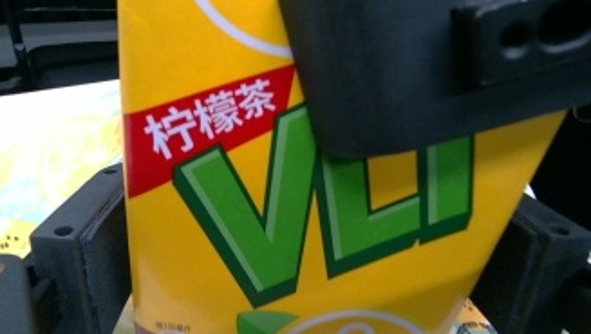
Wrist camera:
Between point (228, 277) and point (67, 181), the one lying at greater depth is point (67, 181).
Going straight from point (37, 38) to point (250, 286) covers 136 centimeters.
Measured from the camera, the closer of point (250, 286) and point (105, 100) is point (250, 286).
